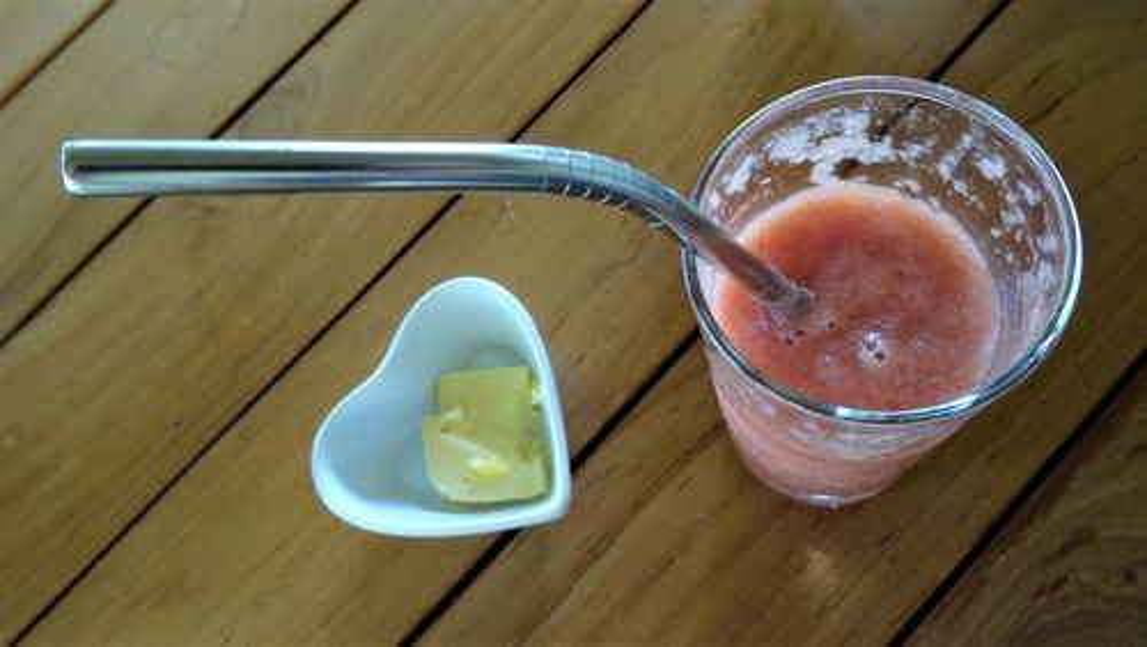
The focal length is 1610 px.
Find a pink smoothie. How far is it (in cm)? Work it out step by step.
Pixel: (854, 338)
Endpoints: (787, 492), (914, 200)
Apparent span = √((914 - 787)² + (492 - 200)²) = 318 px
Real span ≈ 6.8 cm
Distance = focal length · real span / apparent span = 1610 · 6.8 / 318 = 34.4 cm
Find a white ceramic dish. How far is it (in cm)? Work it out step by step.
Pixel: (400, 404)
Endpoints: (363, 528), (512, 294)
Apparent span = √((512 - 363)² + (528 - 294)²) = 277 px
Real span ≈ 6.5 cm
Distance = focal length · real span / apparent span = 1610 · 6.5 / 277 = 37.8 cm
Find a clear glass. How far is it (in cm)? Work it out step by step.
Pixel: (918, 168)
Endpoints: (790, 494), (960, 95)
Apparent span = √((960 - 790)² + (494 - 95)²) = 434 px
Real span ≈ 9.2 cm
Distance = focal length · real span / apparent span = 1610 · 9.2 / 434 = 34.1 cm
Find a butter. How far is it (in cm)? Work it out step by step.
Pixel: (487, 437)
Endpoints: (485, 501), (489, 370)
Apparent span = √((489 - 485)² + (501 - 370)²) = 131 px
Real span ≈ 3.0 cm
Distance = focal length · real span / apparent span = 1610 · 3.0 / 131 = 36.9 cm
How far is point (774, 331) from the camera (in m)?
0.34
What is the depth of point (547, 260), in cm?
39.7
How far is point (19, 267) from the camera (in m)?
0.41
